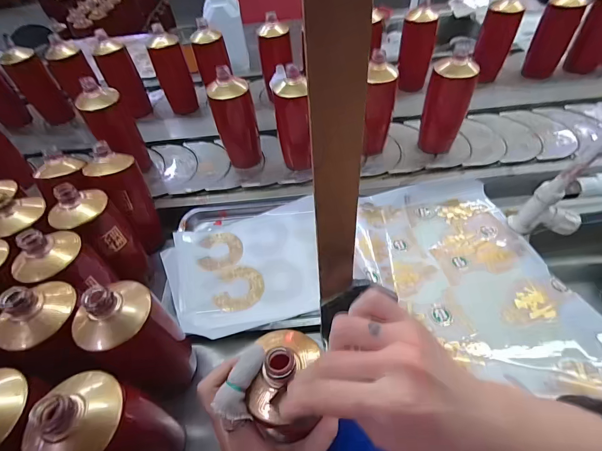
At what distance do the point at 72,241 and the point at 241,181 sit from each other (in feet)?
1.118

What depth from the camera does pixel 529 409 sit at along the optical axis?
20.2 cm

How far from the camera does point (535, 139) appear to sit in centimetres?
71.1

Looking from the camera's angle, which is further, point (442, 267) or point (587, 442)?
point (442, 267)

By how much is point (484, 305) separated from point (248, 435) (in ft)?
1.287

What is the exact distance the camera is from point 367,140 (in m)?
0.682

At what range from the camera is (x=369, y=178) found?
67.0 cm

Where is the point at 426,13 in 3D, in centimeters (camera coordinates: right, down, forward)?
(29.9, -50.3, 75.9)

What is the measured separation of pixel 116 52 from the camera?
0.807m

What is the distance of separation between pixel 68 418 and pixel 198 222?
402mm

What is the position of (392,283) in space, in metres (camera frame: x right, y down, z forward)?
(0.146, 0.092, 0.509)

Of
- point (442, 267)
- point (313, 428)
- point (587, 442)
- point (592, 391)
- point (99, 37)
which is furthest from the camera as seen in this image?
point (99, 37)

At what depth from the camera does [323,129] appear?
233mm

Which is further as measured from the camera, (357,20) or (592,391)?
(592,391)

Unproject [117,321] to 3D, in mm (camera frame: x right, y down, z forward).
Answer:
(-181, 95, 316)

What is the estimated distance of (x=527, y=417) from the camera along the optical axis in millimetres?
196

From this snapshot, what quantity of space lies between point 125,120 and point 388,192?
1.846 ft

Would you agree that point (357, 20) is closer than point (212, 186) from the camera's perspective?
Yes

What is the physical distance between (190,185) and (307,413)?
23.01 inches

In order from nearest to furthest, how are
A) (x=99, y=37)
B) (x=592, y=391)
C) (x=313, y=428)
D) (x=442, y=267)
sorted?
(x=313, y=428), (x=592, y=391), (x=442, y=267), (x=99, y=37)

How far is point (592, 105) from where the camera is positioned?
759mm

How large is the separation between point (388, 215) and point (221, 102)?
0.385 meters

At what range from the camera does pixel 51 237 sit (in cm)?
39.6
